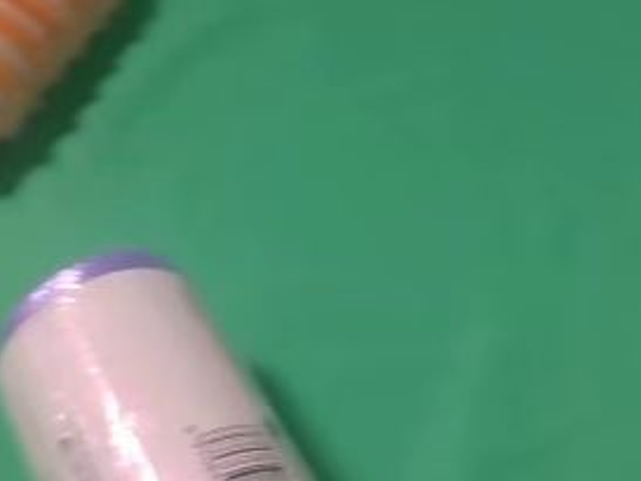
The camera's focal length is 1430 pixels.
From the viewpoint of this photo, the point at <477, 287> is 18.0 inches away.
The point at <259, 106> lies at roughly 20.1 inches from the camera.
The depth at the point at <414, 214> is 18.8 inches.
A string stretched from the point at <362, 470> to the point at <297, 43> would measure 7.3 inches.
The direct distance between the point at <353, 62> and the point at <259, 106> works out to 1.6 inches.
With the point at <430, 444> set to zero depth, the point at <297, 43> sits at 4.5 inches.
Measured in 3D, the distance from the point at <430, 444> to the point at <477, 287> is 2.4 inches.
The camera's distance to the point at <353, 62> comes out to 20.7 inches.
